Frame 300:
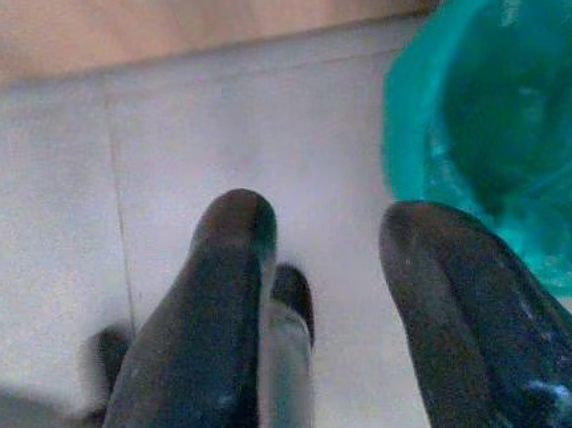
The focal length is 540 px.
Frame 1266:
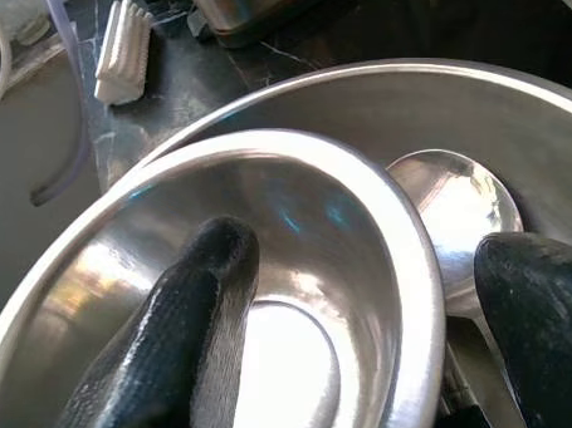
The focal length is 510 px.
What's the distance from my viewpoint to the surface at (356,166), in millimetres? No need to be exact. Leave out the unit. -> 115
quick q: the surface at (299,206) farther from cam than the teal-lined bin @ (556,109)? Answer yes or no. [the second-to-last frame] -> Yes.
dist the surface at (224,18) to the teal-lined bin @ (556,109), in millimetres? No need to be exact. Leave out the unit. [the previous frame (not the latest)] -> 326
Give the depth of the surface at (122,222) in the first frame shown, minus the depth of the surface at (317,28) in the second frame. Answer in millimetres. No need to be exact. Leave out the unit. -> 400
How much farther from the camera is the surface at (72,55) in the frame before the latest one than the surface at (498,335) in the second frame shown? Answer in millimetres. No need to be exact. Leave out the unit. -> 510
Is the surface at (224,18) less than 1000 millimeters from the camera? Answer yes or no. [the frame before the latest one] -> Yes.
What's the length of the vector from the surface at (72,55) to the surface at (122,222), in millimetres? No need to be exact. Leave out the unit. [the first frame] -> 206
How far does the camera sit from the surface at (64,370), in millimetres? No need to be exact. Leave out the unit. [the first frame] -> 652
